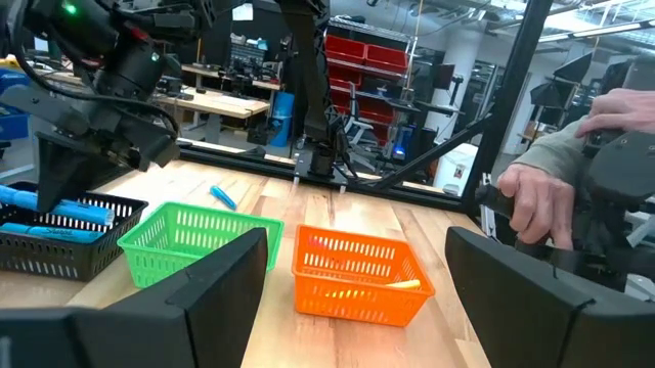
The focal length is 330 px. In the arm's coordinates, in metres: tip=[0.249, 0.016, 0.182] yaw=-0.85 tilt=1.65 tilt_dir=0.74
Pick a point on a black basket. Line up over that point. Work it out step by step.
Black basket: pixel (33, 255)
Going straight down, the gripper lands: below the picture
Error right in the picture ≈ -0.271 m
Error up in the picture ≈ 0.184 m
Picture right, in the arm's axes = (cos(yaw), sin(yaw)) = (cos(-0.85), sin(-0.85)) = (0.660, -0.751)
Picture up, in the arm's axes = (-sin(yaw), cos(yaw)) = (0.751, 0.660)
Move = error right × picture right + error up × picture up = -0.271 × (0.660, -0.751) + 0.184 × (0.751, 0.660) = (-0.041, 0.325) m
Target = tip + move = (0.249, 0.016) + (-0.041, 0.325) = (0.208, 0.341) m
Length of the move = √((-0.041)² + 0.325²) = 0.328 m
Lined up before the move (within 0.02 m)? 0.328 ≥ 0.02, so no
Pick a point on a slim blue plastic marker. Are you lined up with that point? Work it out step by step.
Slim blue plastic marker: pixel (80, 211)
Going straight down, the gripper lands: below the picture
Error right in the picture ≈ -0.260 m
Error up in the picture ≈ 0.233 m
Picture right, in the arm's axes = (cos(yaw), sin(yaw)) = (cos(-0.85), sin(-0.85)) = (0.660, -0.751)
Picture up, in the arm's axes = (-sin(yaw), cos(yaw)) = (0.751, 0.660)
Move = error right × picture right + error up × picture up = -0.260 × (0.660, -0.751) + 0.233 × (0.751, 0.660) = (0.003, 0.349) m
Target = tip + move = (0.249, 0.016) + (0.003, 0.349) = (0.252, 0.365) m
Length of the move = √(0.003² + 0.349²) = 0.349 m
Lined up (within 0.02 m)? 0.349 ≥ 0.02, so no
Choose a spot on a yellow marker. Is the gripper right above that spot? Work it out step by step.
Yellow marker: pixel (412, 284)
Going straight down, the gripper lands: below the picture
Error right in the picture ≈ 0.112 m
Error up in the picture ≈ 0.228 m
Picture right, in the arm's axes = (cos(yaw), sin(yaw)) = (cos(-0.85), sin(-0.85)) = (0.660, -0.751)
Picture up, in the arm's axes = (-sin(yaw), cos(yaw)) = (0.751, 0.660)
Move = error right × picture right + error up × picture up = 0.112 × (0.660, -0.751) + 0.228 × (0.751, 0.660) = (0.245, 0.066) m
Target = tip + move = (0.249, 0.016) + (0.245, 0.066) = (0.494, 0.082) m
Length of the move = √(0.245² + 0.066²) = 0.254 m
Lined up (within 0.02 m)? 0.254 ≥ 0.02, so no
